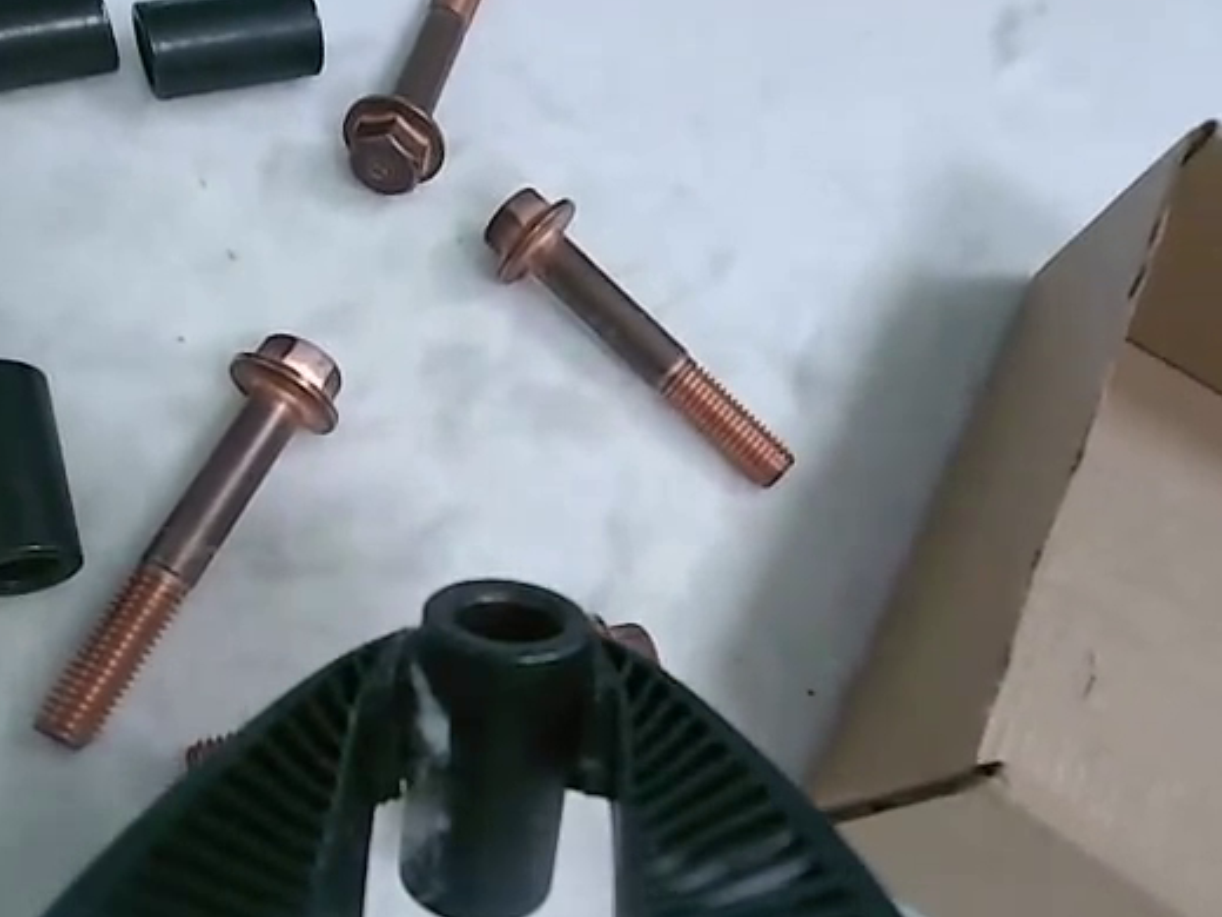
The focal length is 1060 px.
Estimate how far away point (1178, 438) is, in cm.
22.6
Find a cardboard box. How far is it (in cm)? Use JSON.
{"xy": [1051, 767], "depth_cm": 19.0}
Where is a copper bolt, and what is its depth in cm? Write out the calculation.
Pixel: (287, 379)
Endpoints: (93, 737), (311, 344)
Size in pixels = √((311 - 93)² + (737 - 344)²) = 449 px
Physical size ≈ 7.1 cm
Depth = focal length × physical size / size in pixels = 1060 × 7.1 / 449 = 16.8 cm
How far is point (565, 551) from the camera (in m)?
0.19
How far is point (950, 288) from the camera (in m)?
0.23
